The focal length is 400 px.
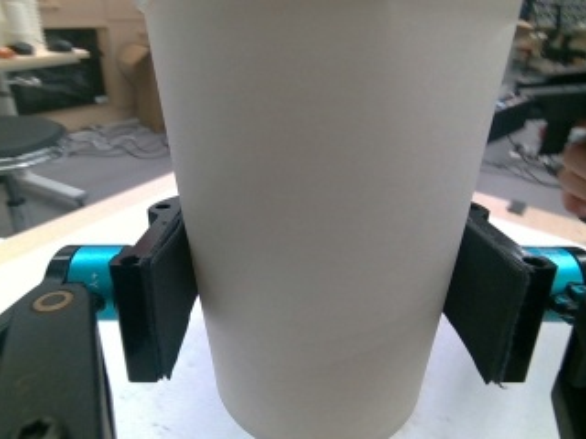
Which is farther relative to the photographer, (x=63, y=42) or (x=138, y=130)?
(x=138, y=130)

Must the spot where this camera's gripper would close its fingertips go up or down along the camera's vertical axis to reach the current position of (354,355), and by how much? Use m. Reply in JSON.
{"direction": "down", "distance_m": 0.019}

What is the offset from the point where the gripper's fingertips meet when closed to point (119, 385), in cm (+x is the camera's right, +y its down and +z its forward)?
(-12.3, 10.5, 15.0)

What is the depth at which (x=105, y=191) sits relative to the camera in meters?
1.833

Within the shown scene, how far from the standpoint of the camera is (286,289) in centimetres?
7.1

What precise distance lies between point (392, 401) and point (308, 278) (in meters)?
0.042

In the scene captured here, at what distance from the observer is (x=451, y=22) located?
0.176 feet

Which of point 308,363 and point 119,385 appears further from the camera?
point 119,385

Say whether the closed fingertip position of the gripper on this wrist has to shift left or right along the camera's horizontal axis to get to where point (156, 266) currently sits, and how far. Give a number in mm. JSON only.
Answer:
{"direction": "left", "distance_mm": 31}

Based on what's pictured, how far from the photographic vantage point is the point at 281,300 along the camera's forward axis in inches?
2.87

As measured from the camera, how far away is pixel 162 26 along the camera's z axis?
0.198 feet

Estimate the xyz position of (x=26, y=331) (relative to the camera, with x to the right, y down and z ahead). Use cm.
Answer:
(-4.0, 1.7, 5.8)

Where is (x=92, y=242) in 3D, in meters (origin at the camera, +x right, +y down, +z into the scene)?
(-0.212, 0.024, 0.411)

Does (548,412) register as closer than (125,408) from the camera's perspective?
No

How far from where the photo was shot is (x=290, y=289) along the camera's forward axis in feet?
0.233

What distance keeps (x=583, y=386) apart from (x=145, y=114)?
2.856 metres

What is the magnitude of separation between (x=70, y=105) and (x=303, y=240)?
9.315ft

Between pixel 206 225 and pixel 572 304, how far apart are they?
7.0 centimetres

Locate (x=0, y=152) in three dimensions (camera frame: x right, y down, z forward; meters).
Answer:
(-0.675, -0.154, 0.886)

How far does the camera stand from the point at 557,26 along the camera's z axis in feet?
13.821

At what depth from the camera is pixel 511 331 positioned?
0.249ft

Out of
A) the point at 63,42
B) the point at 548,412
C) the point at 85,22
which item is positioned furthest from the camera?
the point at 85,22

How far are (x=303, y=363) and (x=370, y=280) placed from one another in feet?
0.075

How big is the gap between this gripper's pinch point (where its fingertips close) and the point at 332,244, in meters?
0.048

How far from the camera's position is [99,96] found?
256.0 cm

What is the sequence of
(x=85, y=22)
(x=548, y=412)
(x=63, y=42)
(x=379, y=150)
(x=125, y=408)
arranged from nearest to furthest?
(x=379, y=150) → (x=125, y=408) → (x=548, y=412) → (x=63, y=42) → (x=85, y=22)
